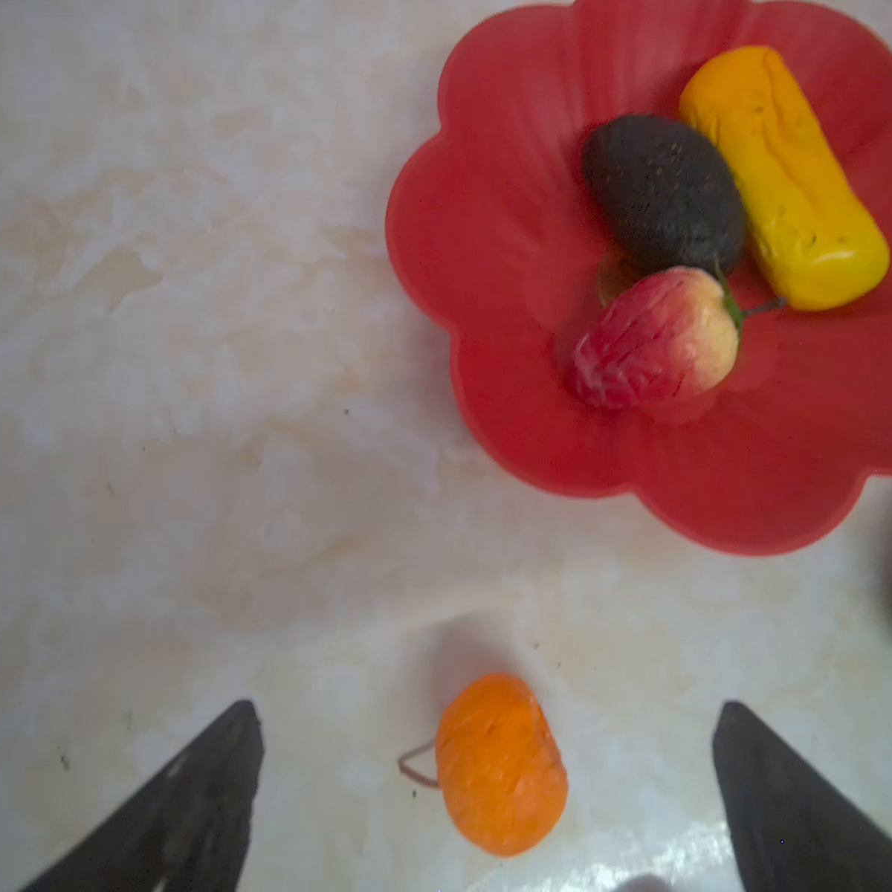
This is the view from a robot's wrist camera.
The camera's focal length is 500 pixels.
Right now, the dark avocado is 21.3 centimeters from the gripper tips.
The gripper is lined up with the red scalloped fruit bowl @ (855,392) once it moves 16.5 centimeters right and 0.9 centimeters up.
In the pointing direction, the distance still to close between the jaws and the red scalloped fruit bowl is 14.1 centimeters.
